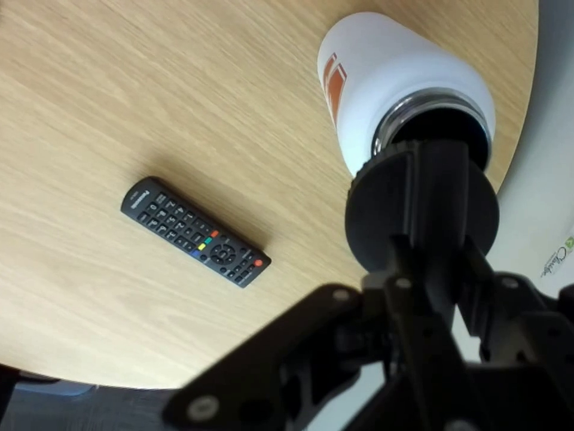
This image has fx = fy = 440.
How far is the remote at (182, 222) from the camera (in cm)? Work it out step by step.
Physical size ≈ 15.5 cm
Edges: (130, 189), (260, 272)
Size in the image = √((260 - 130)² + (272 - 189)²) = 154 px
Distance = focal length · physical size / size in the image = 440 · 15.5 / 154 = 44.3 cm
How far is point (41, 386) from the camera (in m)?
0.674
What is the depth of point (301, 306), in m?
0.115
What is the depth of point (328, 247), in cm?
51.4
